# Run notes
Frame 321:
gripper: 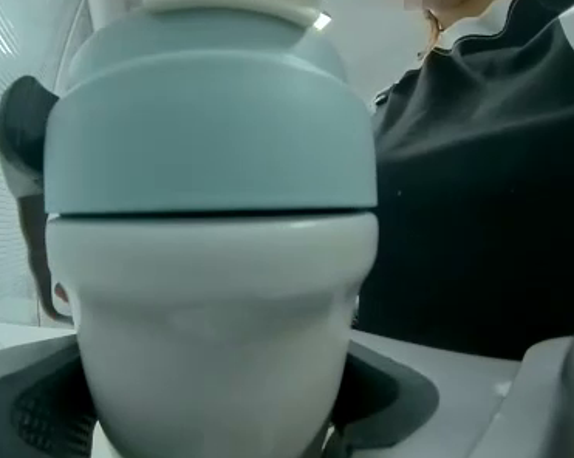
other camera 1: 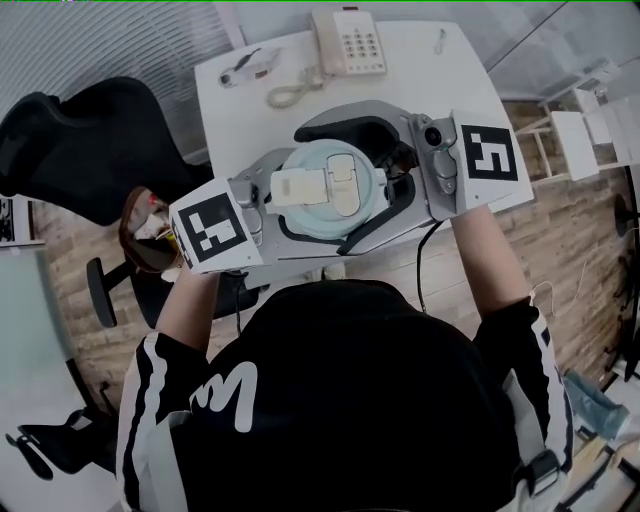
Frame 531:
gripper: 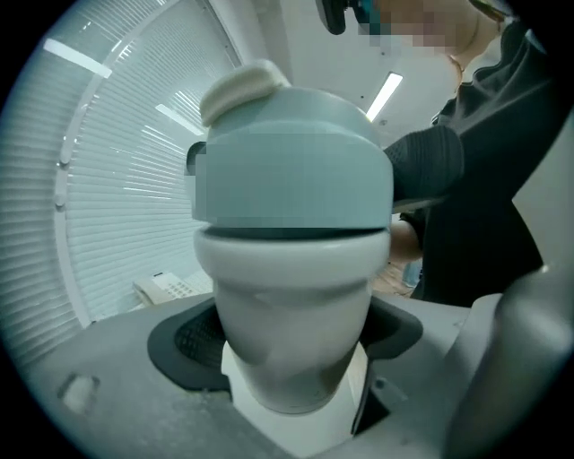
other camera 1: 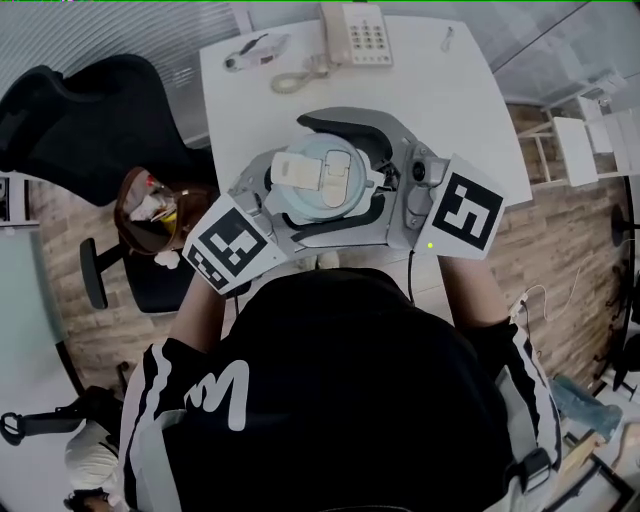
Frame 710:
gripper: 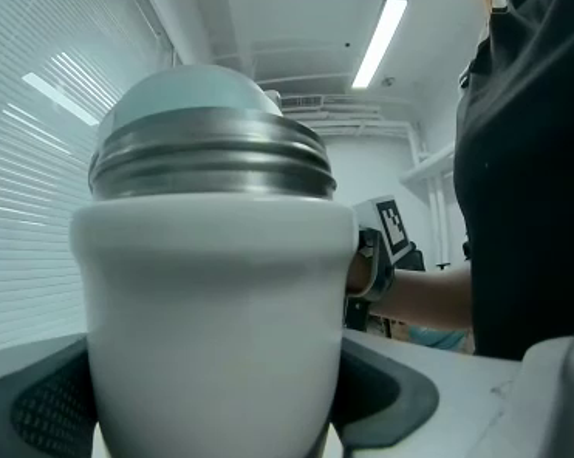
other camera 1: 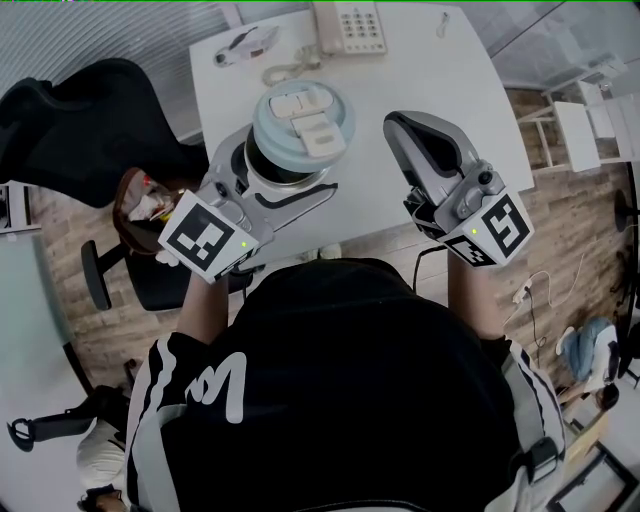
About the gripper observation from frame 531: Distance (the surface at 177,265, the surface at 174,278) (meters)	0.137
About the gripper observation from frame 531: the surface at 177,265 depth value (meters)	0.491
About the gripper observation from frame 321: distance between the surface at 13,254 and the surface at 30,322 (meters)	0.306
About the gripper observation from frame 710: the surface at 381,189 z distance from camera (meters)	3.638
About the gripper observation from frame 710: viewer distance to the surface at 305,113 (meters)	3.076
